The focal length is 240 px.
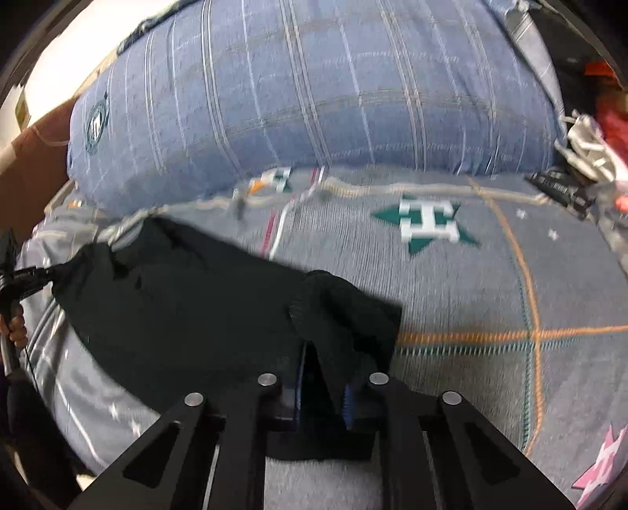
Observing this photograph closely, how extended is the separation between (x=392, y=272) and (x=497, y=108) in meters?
0.358

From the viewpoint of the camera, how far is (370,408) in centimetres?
7.0

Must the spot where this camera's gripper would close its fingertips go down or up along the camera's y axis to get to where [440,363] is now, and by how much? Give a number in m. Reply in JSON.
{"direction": "down", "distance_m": 0.022}

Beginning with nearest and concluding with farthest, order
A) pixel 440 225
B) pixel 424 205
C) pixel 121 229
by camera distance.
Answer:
pixel 440 225
pixel 424 205
pixel 121 229

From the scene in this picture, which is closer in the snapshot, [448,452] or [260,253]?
[448,452]

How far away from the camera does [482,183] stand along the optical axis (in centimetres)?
27.2

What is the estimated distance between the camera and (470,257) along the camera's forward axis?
17.6 cm

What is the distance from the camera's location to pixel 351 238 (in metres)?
0.215

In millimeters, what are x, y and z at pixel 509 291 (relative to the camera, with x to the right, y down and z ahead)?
(148, 16, 147)

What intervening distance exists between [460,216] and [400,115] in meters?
0.192

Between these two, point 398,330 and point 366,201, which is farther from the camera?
point 366,201

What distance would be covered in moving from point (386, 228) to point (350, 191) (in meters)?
0.088

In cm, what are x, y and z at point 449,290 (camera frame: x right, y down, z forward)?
(9.6, 1.5, 16.1)

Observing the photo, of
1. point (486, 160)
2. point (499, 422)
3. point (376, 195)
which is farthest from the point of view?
point (486, 160)

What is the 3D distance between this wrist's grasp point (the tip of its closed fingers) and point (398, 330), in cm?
5.4

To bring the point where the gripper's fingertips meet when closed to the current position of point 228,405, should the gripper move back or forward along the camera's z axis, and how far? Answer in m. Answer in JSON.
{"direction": "back", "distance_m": 0.063}

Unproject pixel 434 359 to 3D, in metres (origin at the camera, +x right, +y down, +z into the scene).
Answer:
(0.072, 0.056, 0.133)

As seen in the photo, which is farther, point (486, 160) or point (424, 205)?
point (486, 160)

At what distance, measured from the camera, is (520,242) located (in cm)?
17.5

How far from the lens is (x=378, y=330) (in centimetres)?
13.3

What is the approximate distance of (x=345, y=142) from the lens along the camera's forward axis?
33.2cm

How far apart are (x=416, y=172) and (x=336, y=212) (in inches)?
6.48

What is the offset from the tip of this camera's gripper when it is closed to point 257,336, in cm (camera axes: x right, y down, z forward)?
(-4.2, 0.7, 2.1)

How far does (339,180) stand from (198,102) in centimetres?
30.0

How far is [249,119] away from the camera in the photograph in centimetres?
32.4

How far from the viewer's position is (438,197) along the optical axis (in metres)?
0.239
